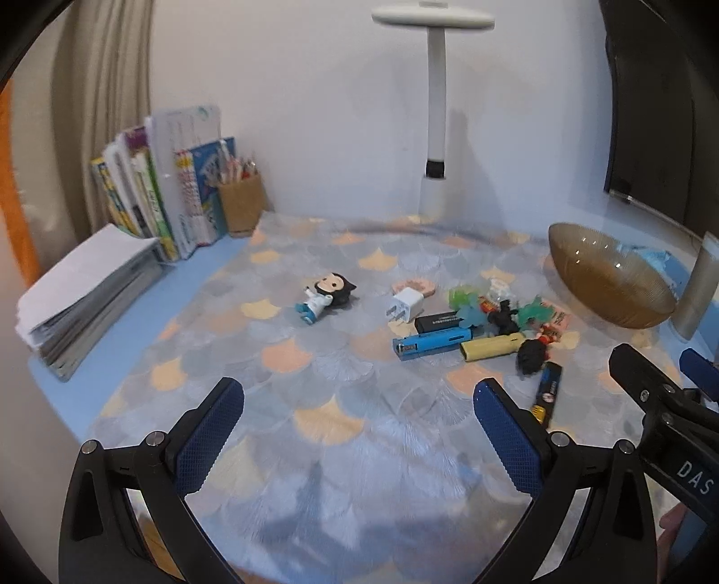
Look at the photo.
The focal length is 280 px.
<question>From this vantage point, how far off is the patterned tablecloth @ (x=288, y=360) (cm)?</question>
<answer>27.3</answer>
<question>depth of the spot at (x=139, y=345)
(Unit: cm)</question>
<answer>28.7</answer>
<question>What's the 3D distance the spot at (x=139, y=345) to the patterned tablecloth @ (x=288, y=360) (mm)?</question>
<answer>224</answer>
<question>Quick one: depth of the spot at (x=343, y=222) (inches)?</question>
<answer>19.1</answer>
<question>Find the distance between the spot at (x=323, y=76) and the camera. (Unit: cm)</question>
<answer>39.5</answer>
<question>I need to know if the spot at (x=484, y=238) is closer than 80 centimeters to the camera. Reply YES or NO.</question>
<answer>YES</answer>
